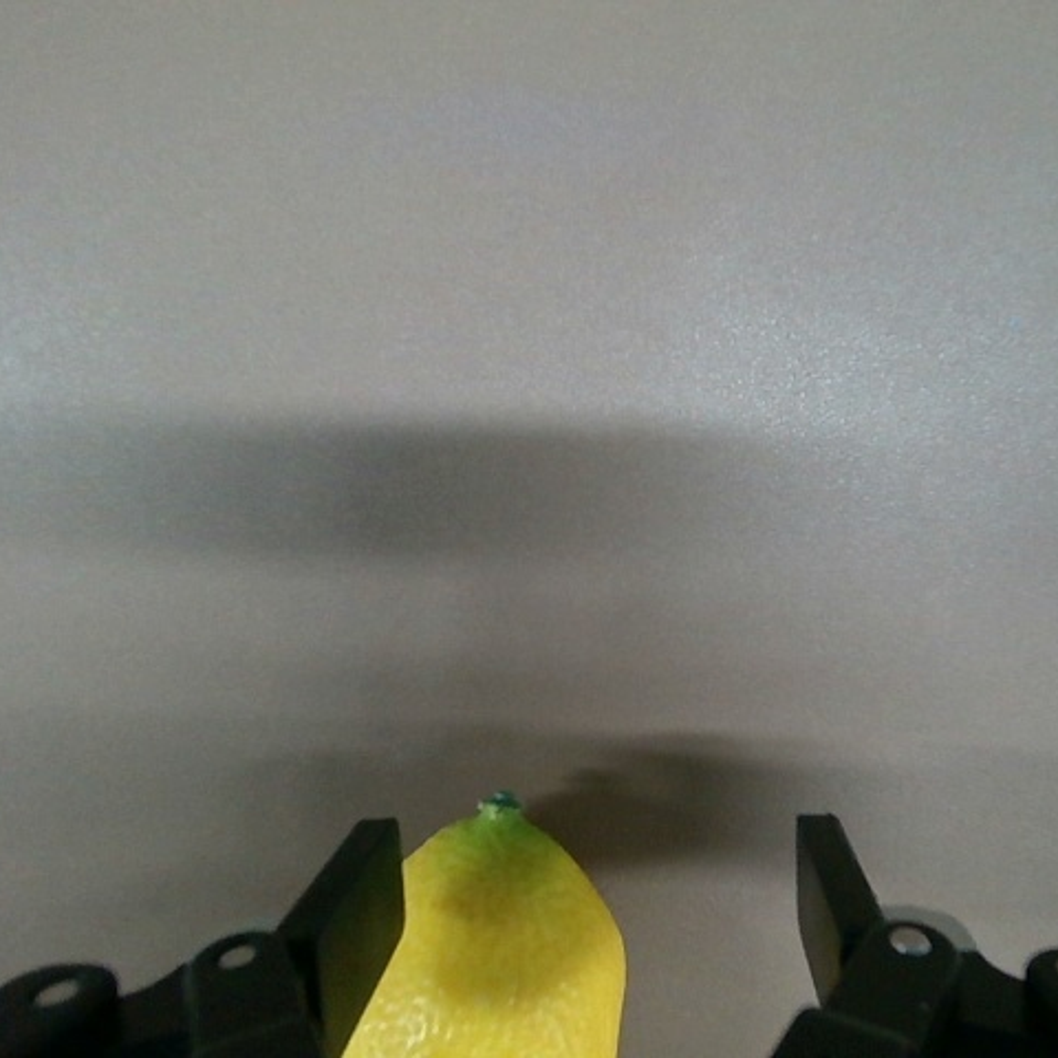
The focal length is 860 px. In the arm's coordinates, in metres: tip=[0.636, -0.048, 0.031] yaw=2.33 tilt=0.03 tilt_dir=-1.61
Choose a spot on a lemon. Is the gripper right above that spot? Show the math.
Lemon: pixel (505, 968)
Spot straight below the gripper: (610, 774)
Gap right in the picture ≈ -0.016 m
Gap up in the picture ≈ -0.015 m
Picture right, in the arm's axes = (cos(yaw), sin(yaw)) = (cos(2.33), sin(2.33)) = (-0.688, 0.725)
Picture up, in the arm's axes = (-sin(yaw), cos(yaw)) = (-0.725, -0.688)
Move = gap right · picture right + gap up · picture up = -0.016 · (-0.688, 0.725) + (-0.015) · (-0.725, -0.688) = (0.022, -0.001) m
Target = tip + move = (0.636, -0.048) + (0.022, -0.001) = (0.658, -0.049) m
Length of the move = √(0.022² + (-0.001)²) = 0.022 m
Lined up (within 0.02 m)? 0.022 ≥ 0.02, so no
